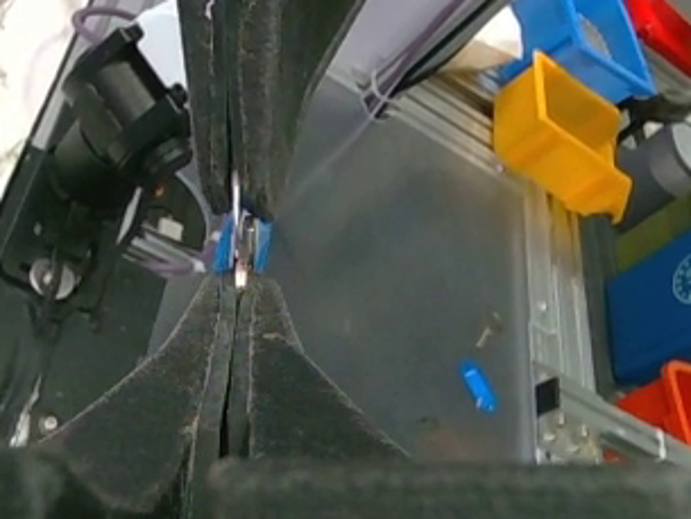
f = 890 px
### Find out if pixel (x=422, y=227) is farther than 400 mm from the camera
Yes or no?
yes

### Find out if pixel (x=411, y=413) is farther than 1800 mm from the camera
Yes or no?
no

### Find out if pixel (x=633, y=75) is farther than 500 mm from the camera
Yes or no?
yes

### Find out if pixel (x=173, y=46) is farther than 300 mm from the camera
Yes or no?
yes

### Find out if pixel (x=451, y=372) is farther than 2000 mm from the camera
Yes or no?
no

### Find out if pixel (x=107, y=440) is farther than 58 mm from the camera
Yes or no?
yes

